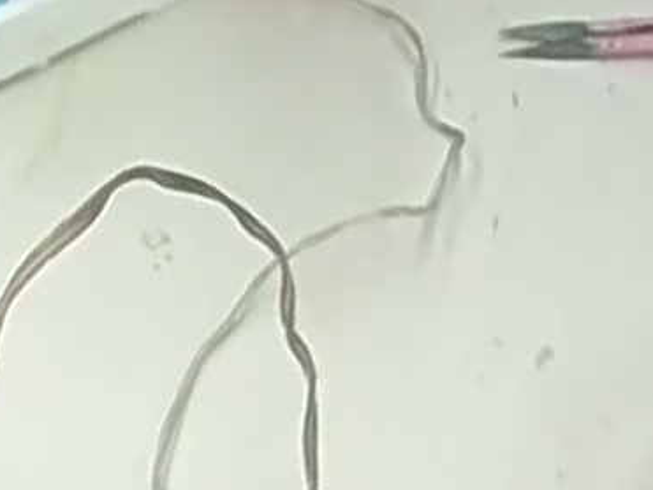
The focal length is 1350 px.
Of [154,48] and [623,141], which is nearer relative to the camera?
[623,141]

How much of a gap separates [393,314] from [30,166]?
162 millimetres

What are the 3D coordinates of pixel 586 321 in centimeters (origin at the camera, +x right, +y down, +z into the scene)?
(7.7, 2.2, 39.8)

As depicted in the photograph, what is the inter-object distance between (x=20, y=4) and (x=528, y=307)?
9.04 inches

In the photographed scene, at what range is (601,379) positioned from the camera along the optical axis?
373 millimetres

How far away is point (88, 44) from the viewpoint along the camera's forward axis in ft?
1.742

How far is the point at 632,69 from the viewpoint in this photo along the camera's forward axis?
0.496 metres

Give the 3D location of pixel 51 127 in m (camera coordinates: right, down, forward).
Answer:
(-0.103, -0.044, 0.506)

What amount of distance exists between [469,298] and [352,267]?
3.8cm

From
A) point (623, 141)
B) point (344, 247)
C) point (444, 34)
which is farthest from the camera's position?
point (444, 34)

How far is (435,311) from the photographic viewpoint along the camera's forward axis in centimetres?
41.1

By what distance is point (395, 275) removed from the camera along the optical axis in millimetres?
416

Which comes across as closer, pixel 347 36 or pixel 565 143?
pixel 565 143

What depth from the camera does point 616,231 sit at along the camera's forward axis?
436 mm

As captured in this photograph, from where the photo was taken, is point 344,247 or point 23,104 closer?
point 344,247

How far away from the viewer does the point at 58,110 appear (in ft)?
1.674

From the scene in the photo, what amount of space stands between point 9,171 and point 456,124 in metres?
0.161

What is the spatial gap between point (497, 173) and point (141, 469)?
0.166 m

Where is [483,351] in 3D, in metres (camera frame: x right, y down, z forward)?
(0.046, 0.031, 0.399)

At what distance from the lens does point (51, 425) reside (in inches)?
15.04

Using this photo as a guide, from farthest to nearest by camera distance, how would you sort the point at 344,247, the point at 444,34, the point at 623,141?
the point at 444,34
the point at 623,141
the point at 344,247

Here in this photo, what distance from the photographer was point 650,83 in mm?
491

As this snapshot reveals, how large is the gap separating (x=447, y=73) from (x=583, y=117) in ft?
0.187
